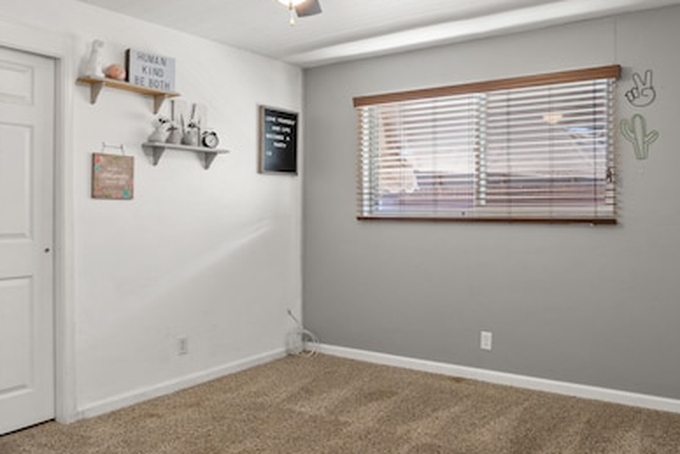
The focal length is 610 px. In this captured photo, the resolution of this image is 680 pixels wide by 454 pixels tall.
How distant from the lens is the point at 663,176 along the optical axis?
11.4 ft

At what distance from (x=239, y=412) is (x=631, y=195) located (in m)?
2.65

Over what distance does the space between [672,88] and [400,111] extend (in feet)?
6.08

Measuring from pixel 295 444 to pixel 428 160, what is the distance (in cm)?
223

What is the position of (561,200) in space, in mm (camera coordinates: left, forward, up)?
(-1416, 3833, 169)

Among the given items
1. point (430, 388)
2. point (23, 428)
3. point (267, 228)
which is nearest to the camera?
point (23, 428)

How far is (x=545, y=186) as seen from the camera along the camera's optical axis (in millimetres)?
3892

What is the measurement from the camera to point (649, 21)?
348 cm

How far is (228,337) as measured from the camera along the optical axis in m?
4.48

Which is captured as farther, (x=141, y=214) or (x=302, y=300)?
(x=302, y=300)

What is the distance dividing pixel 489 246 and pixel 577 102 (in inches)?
43.0

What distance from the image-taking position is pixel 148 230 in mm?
3927

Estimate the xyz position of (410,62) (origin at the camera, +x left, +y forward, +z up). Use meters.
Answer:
(-0.53, 4.49, 1.23)

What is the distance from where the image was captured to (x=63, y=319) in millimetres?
3492

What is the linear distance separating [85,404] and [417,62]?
313cm

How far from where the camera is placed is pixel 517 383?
4023 mm

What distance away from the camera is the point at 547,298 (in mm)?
3902

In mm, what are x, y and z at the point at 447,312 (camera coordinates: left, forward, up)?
(-771, 4338, -608)

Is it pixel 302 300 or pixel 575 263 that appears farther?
pixel 302 300

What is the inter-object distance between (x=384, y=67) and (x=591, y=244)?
2008mm

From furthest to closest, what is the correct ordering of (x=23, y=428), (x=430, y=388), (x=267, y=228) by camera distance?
1. (x=267, y=228)
2. (x=430, y=388)
3. (x=23, y=428)

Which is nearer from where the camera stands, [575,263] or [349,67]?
[575,263]

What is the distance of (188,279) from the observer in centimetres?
419
